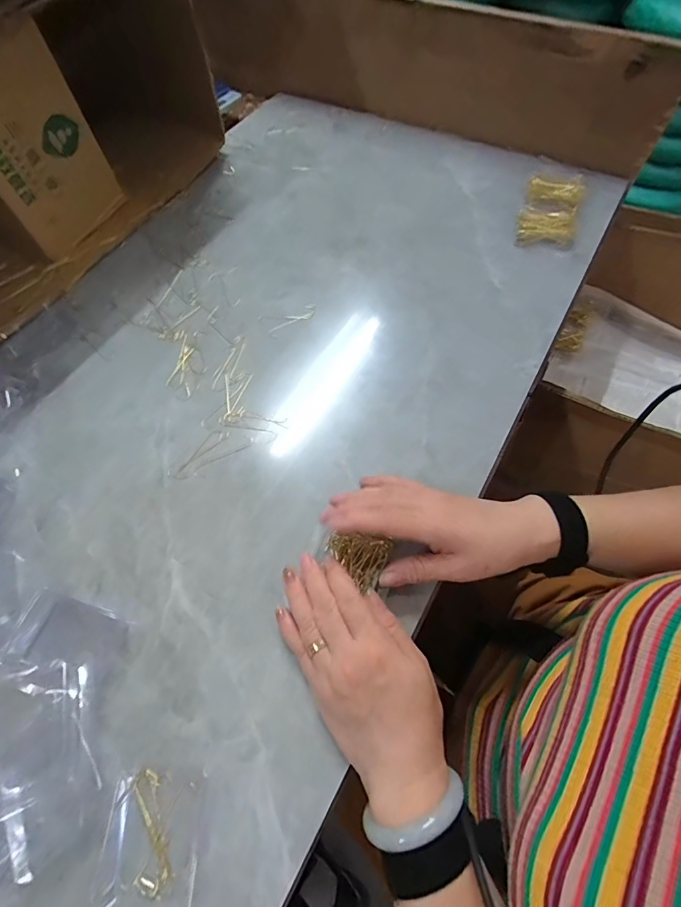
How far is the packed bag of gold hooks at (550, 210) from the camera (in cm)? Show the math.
Edge pixels: (548, 173), (548, 244)
True span ~ 9.1 cm
Span in the image = 244 - 173 = 71 px
Focal length ~ 430 px
Distance = focal length * true span / span in the image = 430 * 9.1 / 71 = 55.1 cm
